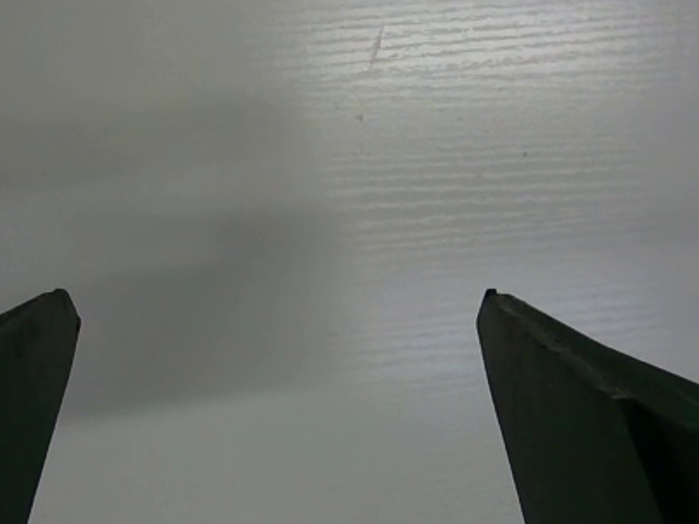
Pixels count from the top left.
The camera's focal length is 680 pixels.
From the viewpoint of this photo, pixel (696, 274) is two hundred fifty-five millimetres away.
The direct distance between pixel (298, 173) and pixel (507, 206) works out to seventy-two millimetres.
Along the camera's viewing axis, pixel (59, 7) is one hundred eighty-one millimetres out.
Pixel (507, 206) lies at roughly two hundred thirty millimetres from the camera.
distance from pixel (537, 244) to pixel (59, 7) is roughly one hundred sixty-nine millimetres
